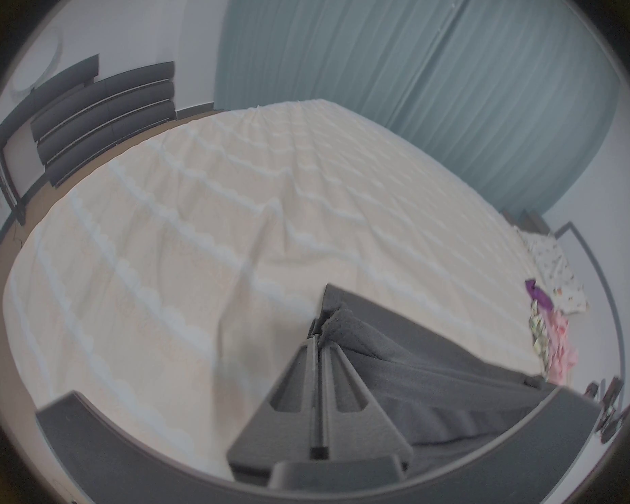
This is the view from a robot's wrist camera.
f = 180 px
more remote of the surface at [318, 178] and the surface at [161, 223]: the surface at [318, 178]
farther of the surface at [225, 376] and the surface at [166, 250]: the surface at [166, 250]
straight-line distance the surface at [166, 250] to the surface at [385, 294]: 24.2 cm
the surface at [280, 304] depth (from camera): 15.4 cm
further back: the surface at [385, 294] or the surface at [189, 263]: the surface at [385, 294]
